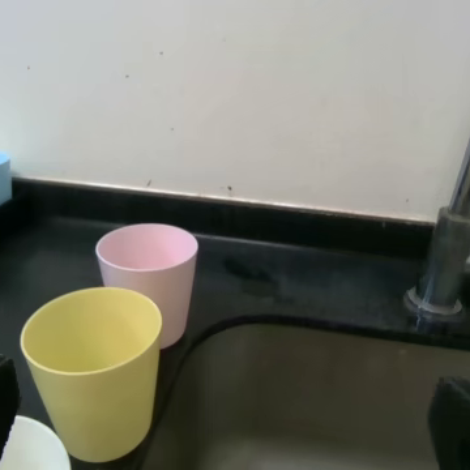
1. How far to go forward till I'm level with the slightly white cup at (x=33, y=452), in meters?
The approach depth from the fingertips to the slightly white cup at (x=33, y=452) is about 0.087 meters.
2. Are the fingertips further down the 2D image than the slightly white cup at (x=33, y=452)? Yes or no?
No.
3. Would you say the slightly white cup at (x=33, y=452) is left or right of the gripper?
The slightly white cup at (x=33, y=452) lies to the gripper's left.
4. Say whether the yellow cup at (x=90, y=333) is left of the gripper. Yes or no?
Yes.
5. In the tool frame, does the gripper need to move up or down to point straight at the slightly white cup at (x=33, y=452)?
In the gripper frame, the vertical direction toward the slightly white cup at (x=33, y=452) is down.
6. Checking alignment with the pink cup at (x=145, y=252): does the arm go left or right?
The lateral correction needed for the pink cup at (x=145, y=252) is to the left.
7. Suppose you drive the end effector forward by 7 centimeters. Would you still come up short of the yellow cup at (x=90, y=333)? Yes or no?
Yes.
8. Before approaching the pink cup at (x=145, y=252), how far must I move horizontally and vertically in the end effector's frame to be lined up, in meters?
The in-plane displacement from the gripper axis to the pink cup at (x=145, y=252) amounts to 0.070 meters left and 0.105 meters down.
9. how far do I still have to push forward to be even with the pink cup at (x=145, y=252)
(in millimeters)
Along the gripper's pointing direction, the pink cup at (x=145, y=252) lies ahead of the fingertips by 234 millimeters.
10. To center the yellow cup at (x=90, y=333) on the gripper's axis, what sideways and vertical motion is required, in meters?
To line the gripper up with the yellow cup at (x=90, y=333) in its own frame, it should move 0.089 meters left and 0.110 meters down.
